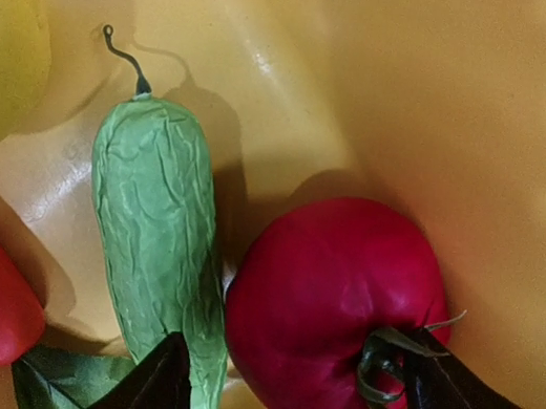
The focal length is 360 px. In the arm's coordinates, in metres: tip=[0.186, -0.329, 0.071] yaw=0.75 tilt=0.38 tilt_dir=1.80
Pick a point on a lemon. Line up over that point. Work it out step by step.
Lemon: at (5, 23)
Spot straight below the gripper: (297, 349)
Offset right in the image ≈ -0.080 m
Offset up in the image ≈ 0.094 m
Image right, in the arm's axes = (cos(yaw), sin(yaw)) = (cos(0.75), sin(0.75)) = (0.732, 0.682)
Image up, in the arm's axes = (-sin(yaw), cos(yaw)) = (-0.682, 0.732)
Move = offset right × image right + offset up × image up = -0.080 × (0.732, 0.682) + 0.094 × (-0.682, 0.732) = (-0.123, 0.014) m
Target = tip + move = (0.186, -0.329) + (-0.123, 0.014) = (0.063, -0.315) m
Length of the move = √((-0.123)² + 0.014²) = 0.124 m
Lined up already (within 0.02 m)? 0.124 ≥ 0.02, so no
